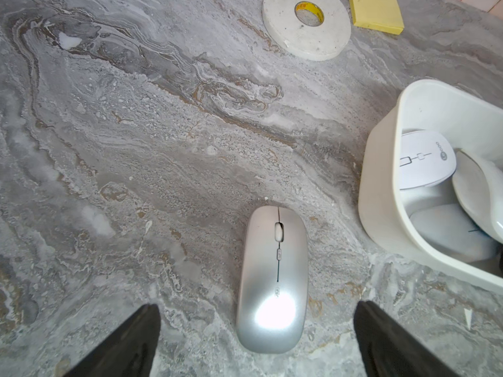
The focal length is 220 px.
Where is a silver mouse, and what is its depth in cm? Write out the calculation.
Location: (273, 277)
Endpoints: (241, 276), (307, 284)
Apparent size = √((307 - 241)² + (284 - 276)²) = 66 px
Actual size ≈ 5.4 cm
Depth = focal length · actual size / apparent size = 220 · 5.4 / 66 = 18.0 cm
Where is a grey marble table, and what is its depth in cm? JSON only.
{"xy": [119, 155], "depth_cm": 19.9}
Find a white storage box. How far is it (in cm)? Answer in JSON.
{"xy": [380, 189], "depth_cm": 18.8}
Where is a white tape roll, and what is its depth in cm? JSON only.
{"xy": [281, 27], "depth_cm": 27.0}
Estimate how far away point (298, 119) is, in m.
0.249
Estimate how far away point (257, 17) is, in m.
0.281
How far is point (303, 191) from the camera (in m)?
0.225
